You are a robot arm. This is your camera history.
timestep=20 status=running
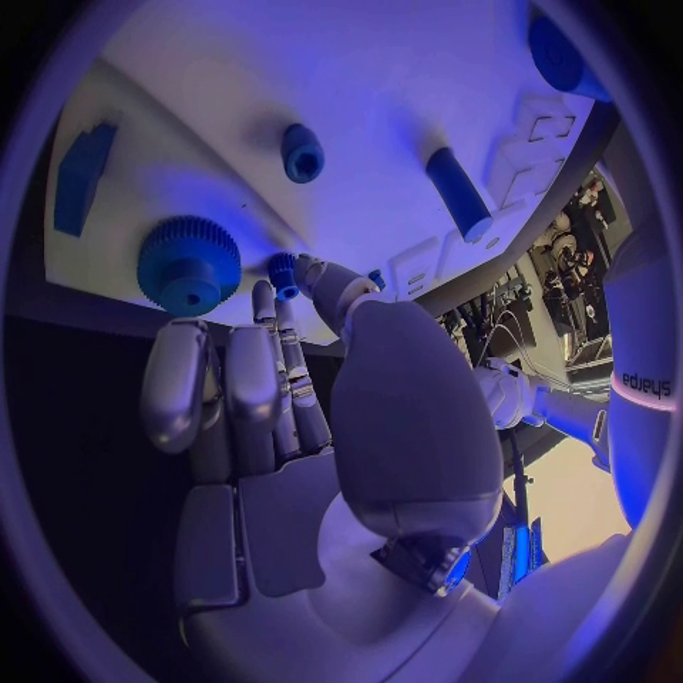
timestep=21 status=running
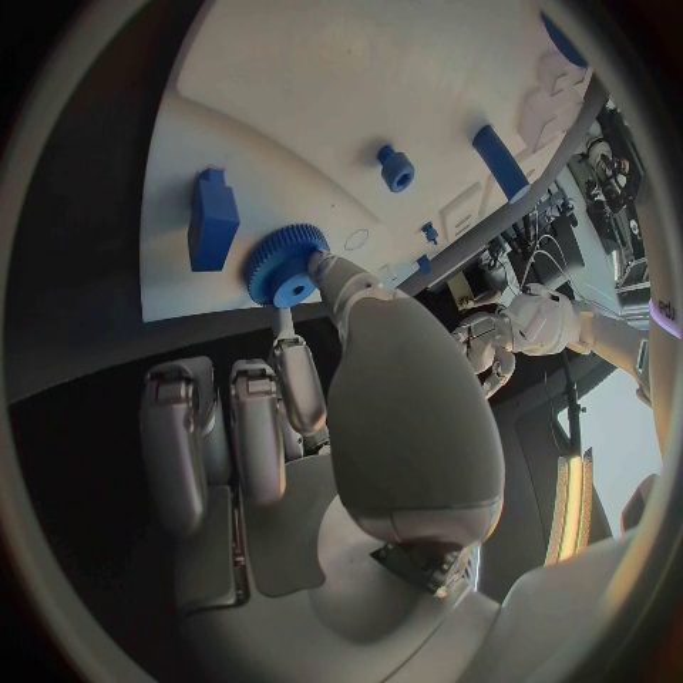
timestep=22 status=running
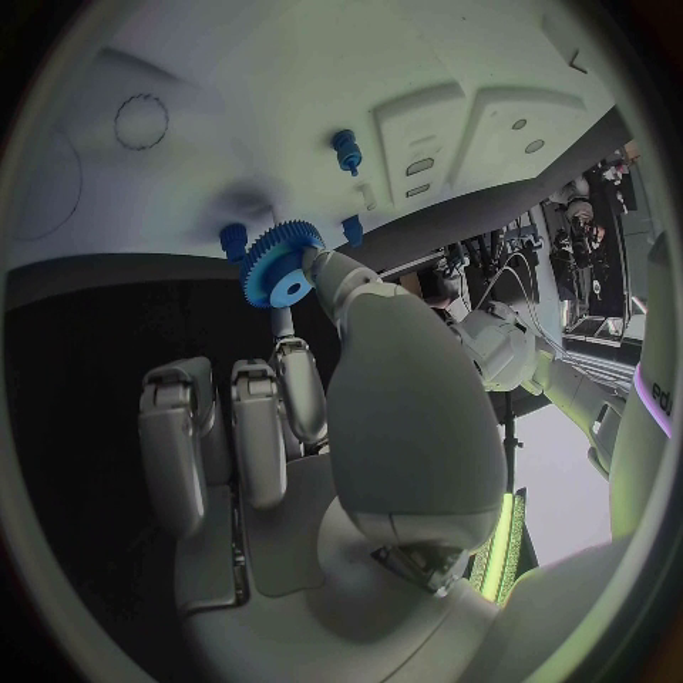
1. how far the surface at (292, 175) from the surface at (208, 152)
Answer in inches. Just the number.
2.2
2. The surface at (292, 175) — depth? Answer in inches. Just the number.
4.3
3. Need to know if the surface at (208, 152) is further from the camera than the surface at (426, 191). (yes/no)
no
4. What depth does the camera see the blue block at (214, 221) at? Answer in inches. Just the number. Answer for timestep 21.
1.9
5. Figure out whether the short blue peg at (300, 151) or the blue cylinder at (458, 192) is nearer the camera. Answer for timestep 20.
short blue peg
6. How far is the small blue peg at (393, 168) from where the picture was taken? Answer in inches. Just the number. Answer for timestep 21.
2.6
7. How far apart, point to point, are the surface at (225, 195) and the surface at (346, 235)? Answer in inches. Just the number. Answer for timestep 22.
5.1
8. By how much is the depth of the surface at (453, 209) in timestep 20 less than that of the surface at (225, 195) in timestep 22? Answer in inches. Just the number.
1.0
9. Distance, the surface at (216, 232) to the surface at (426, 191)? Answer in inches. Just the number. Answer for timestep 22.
7.6
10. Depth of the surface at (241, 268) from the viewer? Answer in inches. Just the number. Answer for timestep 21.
4.4
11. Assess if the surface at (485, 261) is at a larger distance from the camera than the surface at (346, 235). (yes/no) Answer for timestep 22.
yes
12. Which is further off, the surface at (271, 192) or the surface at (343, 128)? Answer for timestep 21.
surface at (271, 192)
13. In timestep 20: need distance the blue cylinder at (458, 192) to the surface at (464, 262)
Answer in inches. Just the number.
8.3
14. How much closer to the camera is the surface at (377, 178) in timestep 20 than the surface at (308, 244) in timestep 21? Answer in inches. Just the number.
1.0
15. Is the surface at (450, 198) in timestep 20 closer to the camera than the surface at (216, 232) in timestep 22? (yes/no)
yes
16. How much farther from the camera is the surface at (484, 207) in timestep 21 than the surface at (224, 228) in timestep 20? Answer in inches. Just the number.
3.9
